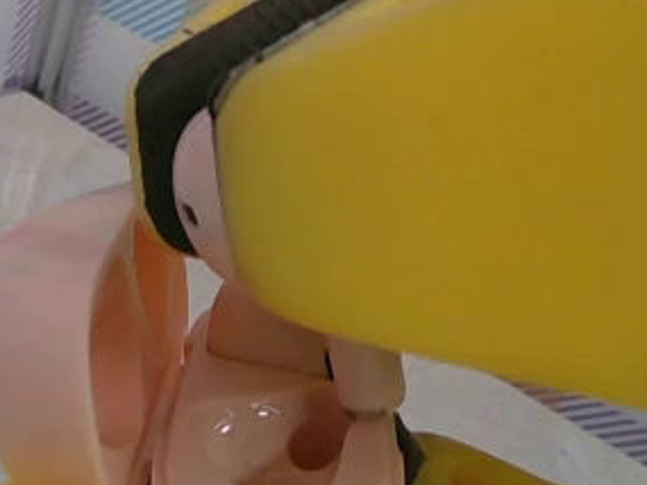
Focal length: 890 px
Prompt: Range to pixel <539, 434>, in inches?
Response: about 24.9 in

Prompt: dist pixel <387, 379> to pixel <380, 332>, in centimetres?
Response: about 2.8 cm

